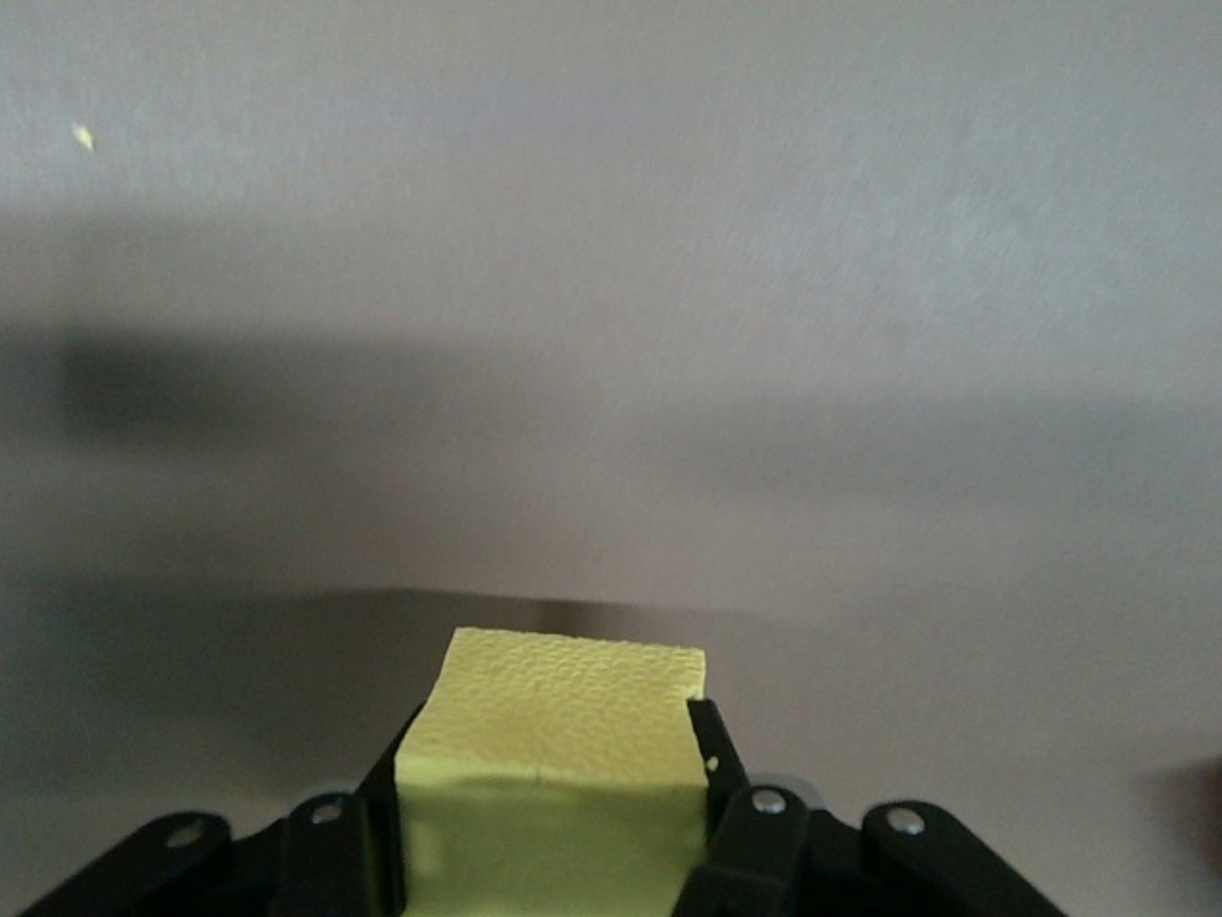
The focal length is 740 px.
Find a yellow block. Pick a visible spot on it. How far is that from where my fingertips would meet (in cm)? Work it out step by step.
Where the fingertips would meet: pixel (566, 730), depth ~ 16.4 cm
Yellow block: pixel (548, 768), depth ~ 12.5 cm
Forward = object depth - fingertip depth = 12.5 - 16.4 = -3.9 cm
Right of the fingertips ~ -0.1 cm
Down from the fingertips ~ -0.7 cm
Total distance = sqrt(forward**2 + right**2 + down**2) = sqrt((-3.9)**2 + (-0.1)**2 + (-0.7)**2) = 4.0 cm
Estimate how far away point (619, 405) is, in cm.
20.5
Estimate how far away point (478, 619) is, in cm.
21.7
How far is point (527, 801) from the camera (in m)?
0.125
